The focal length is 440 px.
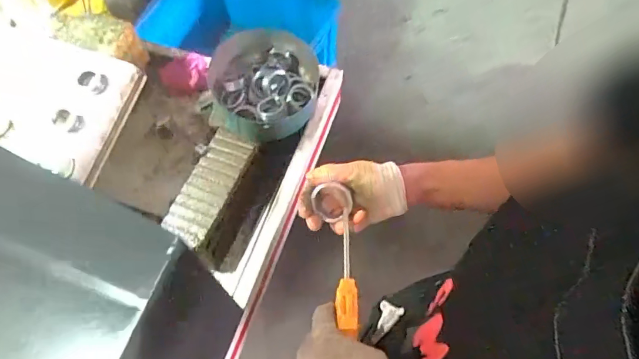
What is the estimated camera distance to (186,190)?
2.551ft

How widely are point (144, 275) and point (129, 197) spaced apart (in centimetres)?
60.3

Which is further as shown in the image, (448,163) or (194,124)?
(194,124)

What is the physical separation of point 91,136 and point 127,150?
20.1 centimetres

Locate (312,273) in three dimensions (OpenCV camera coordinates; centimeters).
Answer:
(-2.4, 30.2, 139.4)

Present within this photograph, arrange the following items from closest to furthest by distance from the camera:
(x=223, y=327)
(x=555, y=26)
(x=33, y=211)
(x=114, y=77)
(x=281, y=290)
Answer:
(x=33, y=211) < (x=223, y=327) < (x=114, y=77) < (x=281, y=290) < (x=555, y=26)

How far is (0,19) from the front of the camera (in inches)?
38.13

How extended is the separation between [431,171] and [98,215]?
0.363 metres

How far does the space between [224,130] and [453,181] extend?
0.448 metres

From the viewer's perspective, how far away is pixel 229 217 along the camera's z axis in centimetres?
76.0

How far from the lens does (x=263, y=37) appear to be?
0.842m

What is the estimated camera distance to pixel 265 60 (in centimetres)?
83.6

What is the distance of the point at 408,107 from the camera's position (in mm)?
1785

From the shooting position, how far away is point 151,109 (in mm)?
949

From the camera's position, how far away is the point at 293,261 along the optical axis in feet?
4.457

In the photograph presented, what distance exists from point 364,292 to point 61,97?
3.102 ft

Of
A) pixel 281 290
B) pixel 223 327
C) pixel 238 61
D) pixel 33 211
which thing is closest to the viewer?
pixel 33 211

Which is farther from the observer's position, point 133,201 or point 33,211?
point 133,201

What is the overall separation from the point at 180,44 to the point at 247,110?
1.478 m

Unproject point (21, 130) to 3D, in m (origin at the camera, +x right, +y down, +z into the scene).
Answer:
(-0.482, -0.079, 0.694)

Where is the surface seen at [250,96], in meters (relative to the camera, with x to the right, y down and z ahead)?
(-0.123, -0.147, 0.787)

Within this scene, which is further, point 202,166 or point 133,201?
point 133,201

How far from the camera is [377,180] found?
52.0 centimetres
